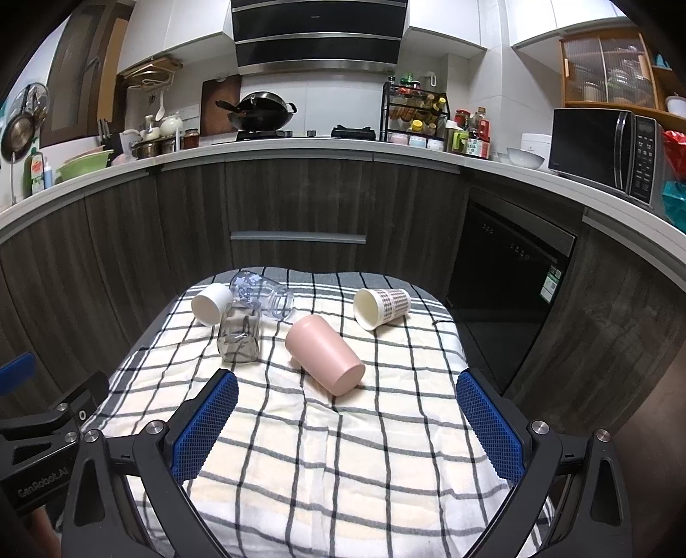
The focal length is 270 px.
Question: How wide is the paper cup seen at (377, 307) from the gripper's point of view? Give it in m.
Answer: 0.061

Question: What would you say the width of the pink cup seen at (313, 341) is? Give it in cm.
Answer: 6.6

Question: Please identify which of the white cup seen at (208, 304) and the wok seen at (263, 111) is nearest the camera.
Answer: white cup

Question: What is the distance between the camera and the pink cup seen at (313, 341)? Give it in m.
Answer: 0.351

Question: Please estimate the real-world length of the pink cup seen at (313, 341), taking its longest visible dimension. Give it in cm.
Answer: 12.0

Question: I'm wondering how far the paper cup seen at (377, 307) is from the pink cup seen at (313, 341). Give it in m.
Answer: 0.137

